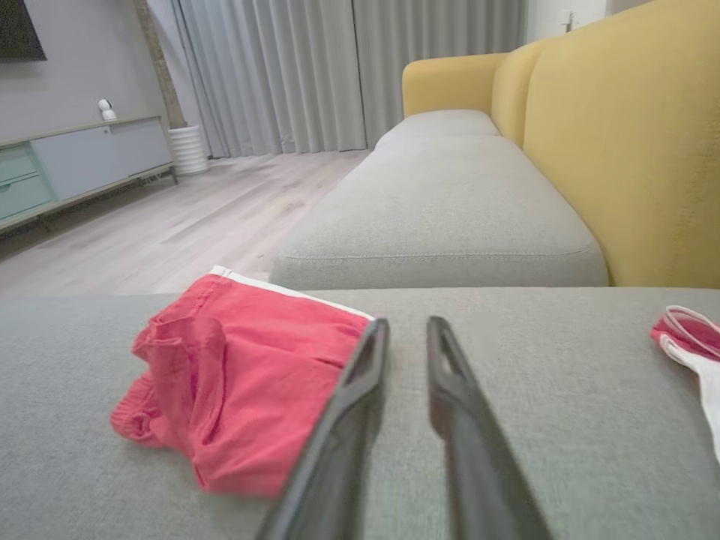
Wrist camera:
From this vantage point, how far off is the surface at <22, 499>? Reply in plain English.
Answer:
Depth: 0.22 m.
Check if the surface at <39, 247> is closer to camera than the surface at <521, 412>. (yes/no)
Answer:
no
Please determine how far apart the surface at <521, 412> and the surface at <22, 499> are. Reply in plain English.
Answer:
About 0.30 m.
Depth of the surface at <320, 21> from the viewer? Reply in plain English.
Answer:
About 3.37 m.
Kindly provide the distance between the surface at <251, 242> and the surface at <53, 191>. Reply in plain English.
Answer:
That's roughly 1.28 m.
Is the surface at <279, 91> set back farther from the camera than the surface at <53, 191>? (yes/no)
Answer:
yes
